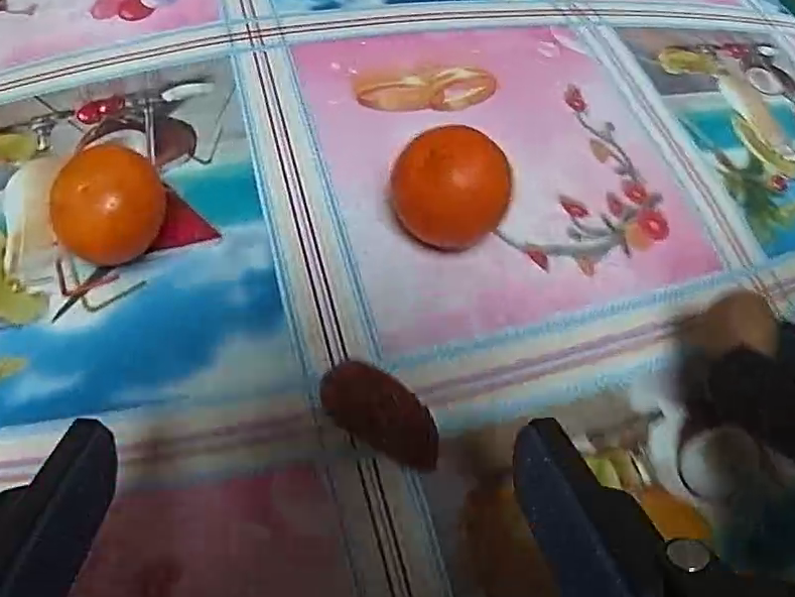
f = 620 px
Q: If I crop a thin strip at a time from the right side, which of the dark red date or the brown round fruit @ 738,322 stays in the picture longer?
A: the dark red date
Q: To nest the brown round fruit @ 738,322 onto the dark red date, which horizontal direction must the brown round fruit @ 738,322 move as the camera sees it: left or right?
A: left
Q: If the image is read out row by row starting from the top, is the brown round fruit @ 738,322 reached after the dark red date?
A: no
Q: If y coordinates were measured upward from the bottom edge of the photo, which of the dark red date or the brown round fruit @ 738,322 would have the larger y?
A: the brown round fruit
